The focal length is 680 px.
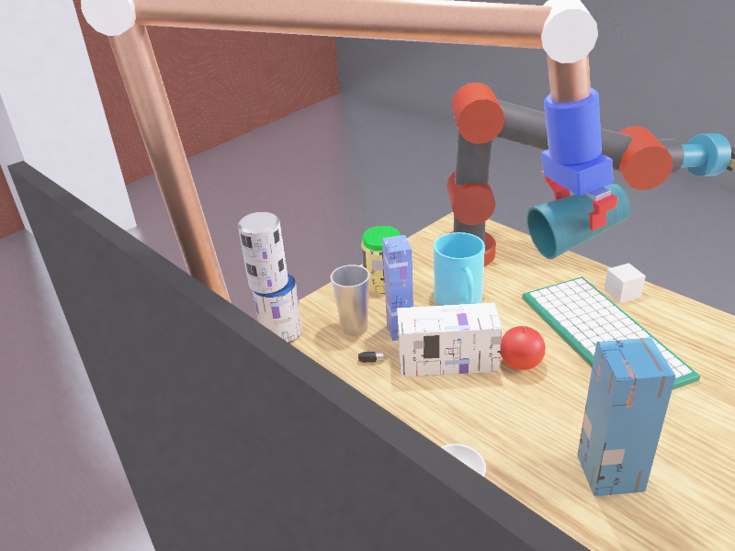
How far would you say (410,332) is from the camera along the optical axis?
1050 mm

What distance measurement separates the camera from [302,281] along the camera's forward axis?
2.802 metres

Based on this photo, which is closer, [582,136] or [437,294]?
[582,136]

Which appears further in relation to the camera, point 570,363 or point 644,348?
point 570,363

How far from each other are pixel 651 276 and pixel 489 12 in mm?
2273

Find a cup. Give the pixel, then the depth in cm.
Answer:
[571, 221], 76.6 cm

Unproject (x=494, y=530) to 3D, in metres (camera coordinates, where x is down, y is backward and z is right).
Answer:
(0.146, -0.389, 0.073)

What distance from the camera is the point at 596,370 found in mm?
839

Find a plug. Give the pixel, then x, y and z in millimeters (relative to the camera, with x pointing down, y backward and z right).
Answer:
(370,356), at (134, -1123, 5)

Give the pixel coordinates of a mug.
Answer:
(458, 273)

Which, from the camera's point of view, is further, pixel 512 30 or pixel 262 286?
pixel 262 286

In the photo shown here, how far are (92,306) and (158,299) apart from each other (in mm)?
238

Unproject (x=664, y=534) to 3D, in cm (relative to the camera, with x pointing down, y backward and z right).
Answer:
(31.9, -83.9, 36.6)

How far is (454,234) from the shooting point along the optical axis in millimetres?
1246

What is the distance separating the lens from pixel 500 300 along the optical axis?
125.5cm

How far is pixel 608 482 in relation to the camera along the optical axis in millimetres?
875

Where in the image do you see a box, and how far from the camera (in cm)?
[624,415], 80.8 cm

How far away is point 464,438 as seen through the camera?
3.230 ft

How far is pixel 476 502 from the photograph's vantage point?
1.296ft

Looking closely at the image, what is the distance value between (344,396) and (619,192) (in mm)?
475

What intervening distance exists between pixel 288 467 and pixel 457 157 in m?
0.808
